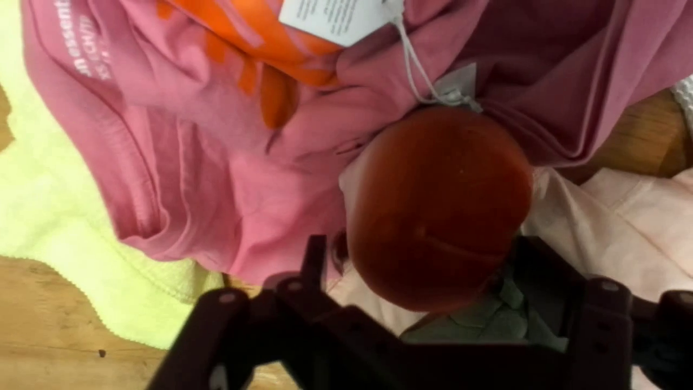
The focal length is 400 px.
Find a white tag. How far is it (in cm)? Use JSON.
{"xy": [340, 20], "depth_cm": 13.4}
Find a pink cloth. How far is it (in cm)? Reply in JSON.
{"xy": [217, 184], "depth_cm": 19.1}
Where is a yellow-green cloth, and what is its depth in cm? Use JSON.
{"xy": [143, 291], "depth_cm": 22.7}
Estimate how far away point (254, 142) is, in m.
0.16
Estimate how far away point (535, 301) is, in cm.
14.5
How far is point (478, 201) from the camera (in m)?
0.13
